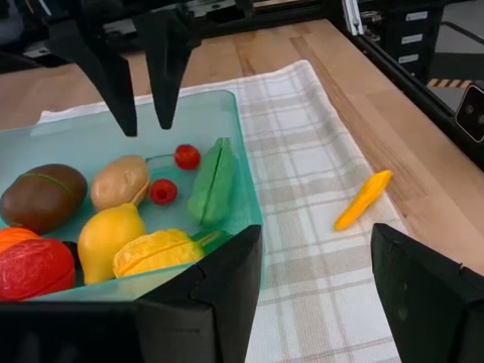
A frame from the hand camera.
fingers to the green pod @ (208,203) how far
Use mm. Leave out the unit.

159

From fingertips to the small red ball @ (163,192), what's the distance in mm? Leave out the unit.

213

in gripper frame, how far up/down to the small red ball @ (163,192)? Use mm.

48 down

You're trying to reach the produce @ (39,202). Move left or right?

left

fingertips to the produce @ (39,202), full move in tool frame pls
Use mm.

203 left / 43 down / 135 forward

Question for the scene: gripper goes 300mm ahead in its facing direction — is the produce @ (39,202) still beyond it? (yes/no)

no

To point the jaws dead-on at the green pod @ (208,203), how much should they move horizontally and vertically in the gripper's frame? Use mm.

71 left / 44 down

